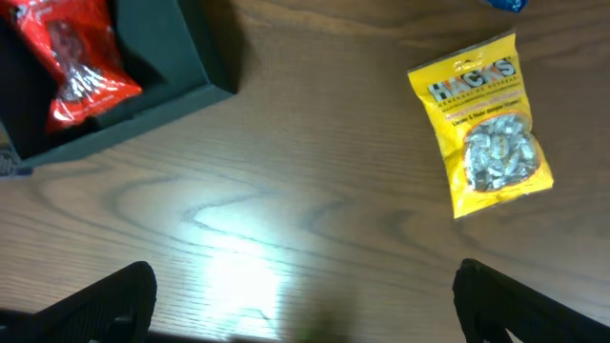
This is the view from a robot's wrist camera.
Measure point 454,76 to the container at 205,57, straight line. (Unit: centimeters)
Approximately 24.8cm

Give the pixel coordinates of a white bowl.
No white bowl in view, so I can't say.

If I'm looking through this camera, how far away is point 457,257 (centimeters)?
Approximately 36.0cm

